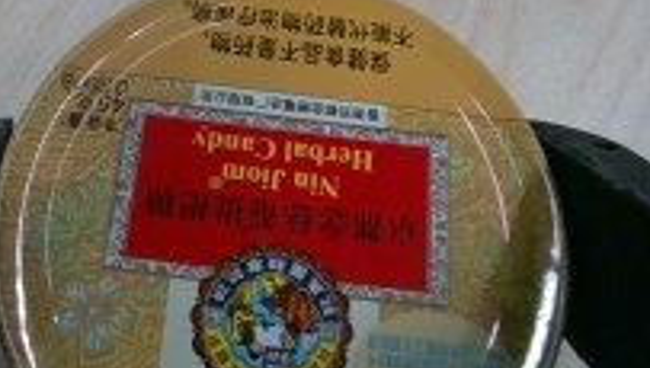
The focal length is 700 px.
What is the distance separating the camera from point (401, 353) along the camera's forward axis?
7.5 centimetres

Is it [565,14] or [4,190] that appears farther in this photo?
[565,14]

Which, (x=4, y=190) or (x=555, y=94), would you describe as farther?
(x=555, y=94)

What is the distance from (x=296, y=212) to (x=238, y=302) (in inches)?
0.45

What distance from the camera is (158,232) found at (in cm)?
7.3

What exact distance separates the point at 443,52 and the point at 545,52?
5.2 centimetres

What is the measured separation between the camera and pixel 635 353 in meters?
0.083

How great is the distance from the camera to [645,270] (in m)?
0.081

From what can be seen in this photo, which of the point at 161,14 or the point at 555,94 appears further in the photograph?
the point at 555,94

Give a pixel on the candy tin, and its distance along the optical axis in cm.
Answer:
(273, 244), 7.5 cm

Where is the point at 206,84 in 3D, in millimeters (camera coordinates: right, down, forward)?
(-14, -11, 79)

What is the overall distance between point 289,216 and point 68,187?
0.080 feet

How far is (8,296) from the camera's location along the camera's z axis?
2.73 inches

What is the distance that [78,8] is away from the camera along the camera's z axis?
114 mm

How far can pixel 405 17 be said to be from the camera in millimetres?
87

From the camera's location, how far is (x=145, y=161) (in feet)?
0.246

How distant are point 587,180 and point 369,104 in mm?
27

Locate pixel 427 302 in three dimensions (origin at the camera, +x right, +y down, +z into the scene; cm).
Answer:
(1.0, 1.2, 7.7)
